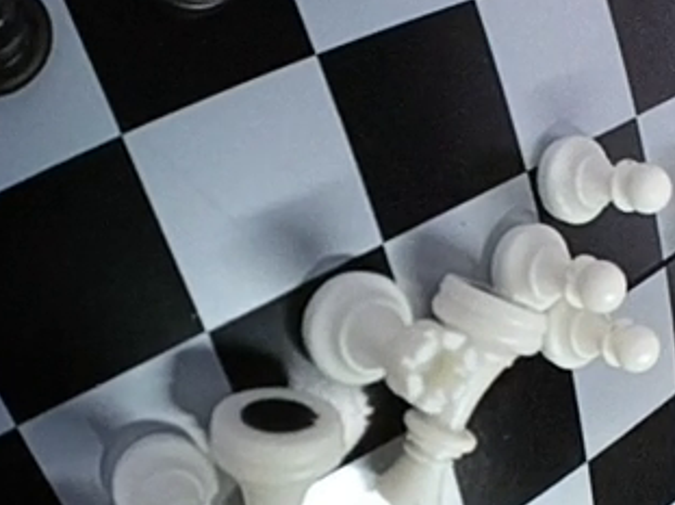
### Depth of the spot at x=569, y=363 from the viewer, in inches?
5.3 inches.

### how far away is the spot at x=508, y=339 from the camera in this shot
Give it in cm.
11.1 centimeters.

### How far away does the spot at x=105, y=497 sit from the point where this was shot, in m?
0.106 meters.

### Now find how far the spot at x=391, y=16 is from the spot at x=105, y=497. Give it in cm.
8.7 centimeters.

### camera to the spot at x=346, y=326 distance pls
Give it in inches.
4.3 inches.

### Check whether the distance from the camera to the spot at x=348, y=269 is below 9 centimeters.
No.

